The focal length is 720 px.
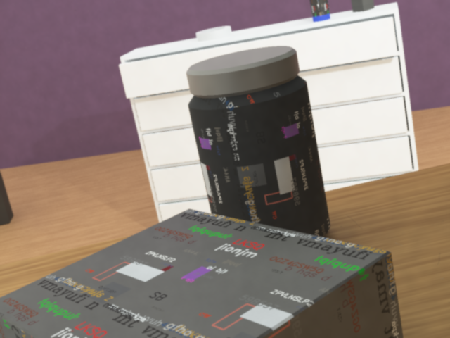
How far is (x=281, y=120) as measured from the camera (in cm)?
37.9

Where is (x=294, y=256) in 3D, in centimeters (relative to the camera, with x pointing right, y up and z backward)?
(2.8, -3.6, -29.3)

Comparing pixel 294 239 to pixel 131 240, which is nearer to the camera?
pixel 294 239

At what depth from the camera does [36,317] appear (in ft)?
0.94

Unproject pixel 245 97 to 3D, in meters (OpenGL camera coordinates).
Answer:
(0.010, 0.037, -0.375)

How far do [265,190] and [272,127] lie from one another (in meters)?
0.03

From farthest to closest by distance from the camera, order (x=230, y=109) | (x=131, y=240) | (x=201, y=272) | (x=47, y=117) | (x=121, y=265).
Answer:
(x=47, y=117)
(x=230, y=109)
(x=131, y=240)
(x=121, y=265)
(x=201, y=272)

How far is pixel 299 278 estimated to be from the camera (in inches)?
10.76

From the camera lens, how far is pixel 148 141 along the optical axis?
7.399 feet

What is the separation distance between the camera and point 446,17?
311.7 cm

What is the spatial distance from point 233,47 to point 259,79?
5.590 ft

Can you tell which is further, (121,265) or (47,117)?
(47,117)

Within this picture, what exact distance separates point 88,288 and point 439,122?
113.67 inches

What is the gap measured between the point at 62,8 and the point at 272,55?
3.25 meters

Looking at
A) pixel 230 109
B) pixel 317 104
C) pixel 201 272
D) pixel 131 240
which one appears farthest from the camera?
pixel 317 104

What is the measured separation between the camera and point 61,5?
3451 millimetres

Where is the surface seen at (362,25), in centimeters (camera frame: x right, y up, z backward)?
(37.3, 38.8, -196.0)

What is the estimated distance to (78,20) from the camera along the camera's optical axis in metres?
3.46

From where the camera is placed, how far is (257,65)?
1.218ft

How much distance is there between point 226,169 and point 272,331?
0.16 m

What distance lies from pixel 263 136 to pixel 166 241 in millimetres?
80

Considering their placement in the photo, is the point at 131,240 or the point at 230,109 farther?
the point at 230,109

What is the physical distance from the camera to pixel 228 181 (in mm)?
390
